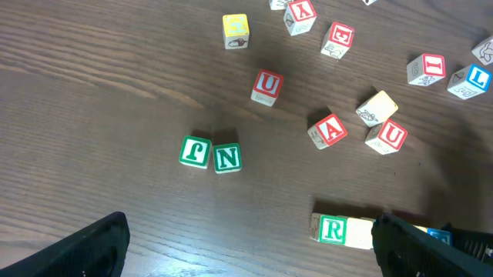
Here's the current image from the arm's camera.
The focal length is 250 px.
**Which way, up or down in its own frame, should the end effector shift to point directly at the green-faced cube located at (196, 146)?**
down

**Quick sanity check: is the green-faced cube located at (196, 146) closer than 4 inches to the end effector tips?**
no

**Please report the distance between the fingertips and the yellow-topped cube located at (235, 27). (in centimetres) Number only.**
27.2

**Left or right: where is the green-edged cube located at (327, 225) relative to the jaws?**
right

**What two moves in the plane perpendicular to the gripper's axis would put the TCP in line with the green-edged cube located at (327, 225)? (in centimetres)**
right by 8.7, down by 13.1

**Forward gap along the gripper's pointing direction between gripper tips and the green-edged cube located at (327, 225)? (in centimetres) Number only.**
13.0

